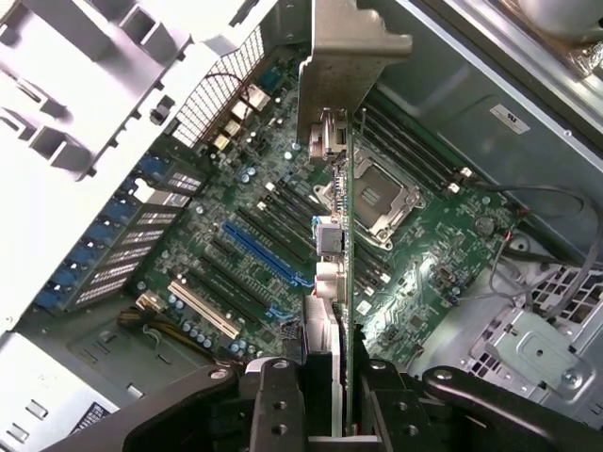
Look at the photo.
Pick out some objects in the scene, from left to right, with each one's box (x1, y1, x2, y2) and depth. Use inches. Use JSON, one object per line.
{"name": "silver metal computer case", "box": [0, 0, 603, 451], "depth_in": 9.4}
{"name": "gray cable", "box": [142, 324, 162, 350], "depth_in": 13.6}
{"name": "gray cable", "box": [499, 248, 534, 311], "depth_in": 15.2}

